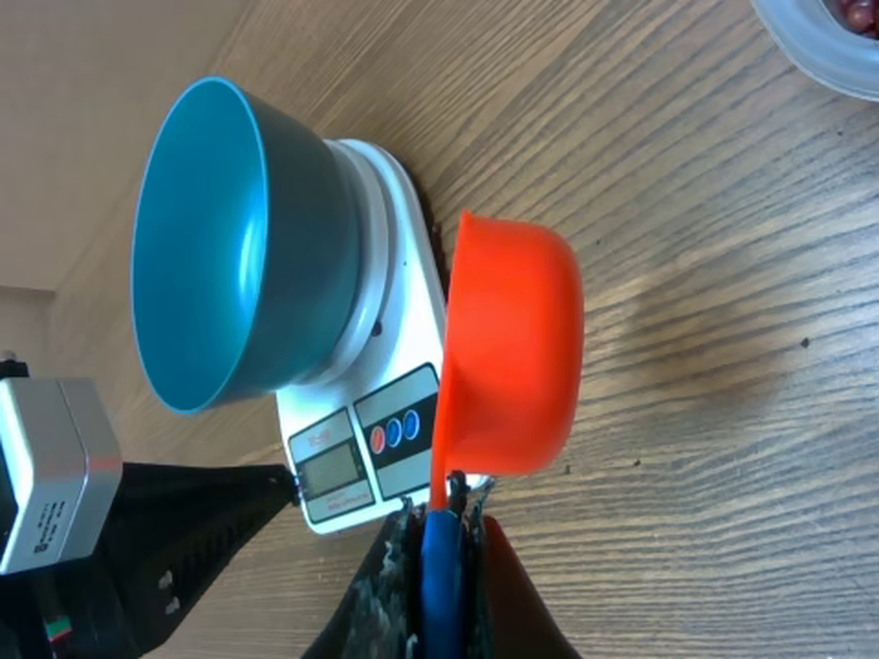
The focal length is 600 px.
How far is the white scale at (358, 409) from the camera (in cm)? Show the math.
True size: about 21.5 cm
Edge pixels: (343, 528), (383, 151)
Apparent size = sqrt((383 - 343)^2 + (528 - 151)^2) = 379 px
Distance = focal length * true size / apparent size = 600 * 21.5 / 379 = 34.0 cm
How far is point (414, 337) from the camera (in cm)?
29.9
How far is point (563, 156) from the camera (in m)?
0.270
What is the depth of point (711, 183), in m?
0.222
